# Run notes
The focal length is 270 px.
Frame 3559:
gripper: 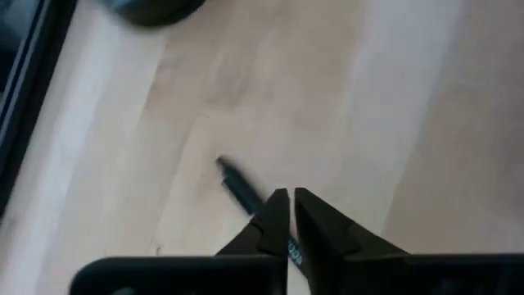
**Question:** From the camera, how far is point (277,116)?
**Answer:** 6.9 inches

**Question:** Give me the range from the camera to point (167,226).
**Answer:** 7.5 inches

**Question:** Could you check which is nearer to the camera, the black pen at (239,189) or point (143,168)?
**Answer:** the black pen at (239,189)

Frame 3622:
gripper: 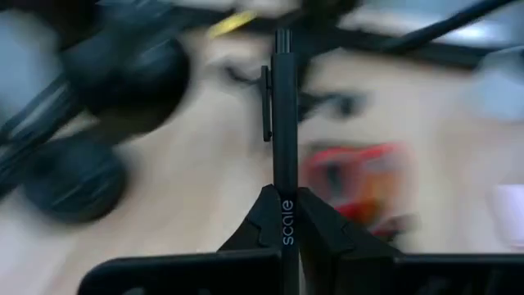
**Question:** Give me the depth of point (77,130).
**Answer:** 14.1 inches

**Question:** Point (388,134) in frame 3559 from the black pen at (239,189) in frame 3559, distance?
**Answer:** 3.8 inches

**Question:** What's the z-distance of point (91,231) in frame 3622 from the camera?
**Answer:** 11.5 inches

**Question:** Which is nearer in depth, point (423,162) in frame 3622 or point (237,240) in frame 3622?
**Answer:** point (237,240) in frame 3622

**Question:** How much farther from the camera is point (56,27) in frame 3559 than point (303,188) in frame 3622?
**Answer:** 5.2 inches

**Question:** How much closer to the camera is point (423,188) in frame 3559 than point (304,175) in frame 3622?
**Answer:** 7.6 inches

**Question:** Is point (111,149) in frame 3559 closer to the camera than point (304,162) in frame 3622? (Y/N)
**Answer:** Y

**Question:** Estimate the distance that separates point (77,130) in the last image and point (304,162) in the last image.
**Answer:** 12.3 inches

